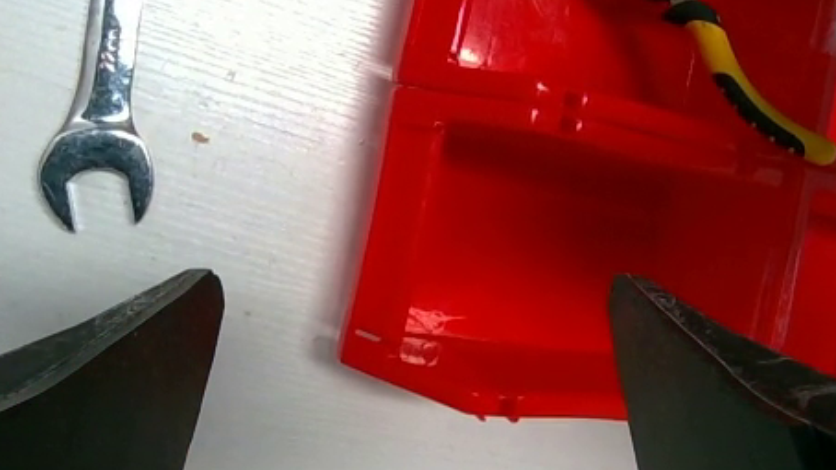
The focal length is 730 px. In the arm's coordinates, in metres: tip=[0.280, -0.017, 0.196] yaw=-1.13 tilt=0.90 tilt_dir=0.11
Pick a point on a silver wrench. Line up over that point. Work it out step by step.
Silver wrench: at (96, 137)
Spot straight below the gripper: (269, 226)
Gap right in the image ~ -0.068 m
Gap up in the image ~ 0.038 m
Image right, in the arm's axes = (cos(yaw), sin(yaw)) = (cos(-1.13), sin(-1.13)) = (0.427, -0.904)
Image up, in the arm's axes = (-sin(yaw), cos(yaw)) = (0.904, 0.427)
Move = gap right * image right + gap up * image up = -0.068 * (0.427, -0.904) + 0.038 * (0.904, 0.427) = (0.005, 0.078) m
Target = tip + move = (0.280, -0.017) + (0.005, 0.078) = (0.285, 0.061) m
Distance to move = sqrt(0.005**2 + 0.078**2) = 0.078 m
Lined up before the move (within 0.02 m)? 0.078 >= 0.02, so no
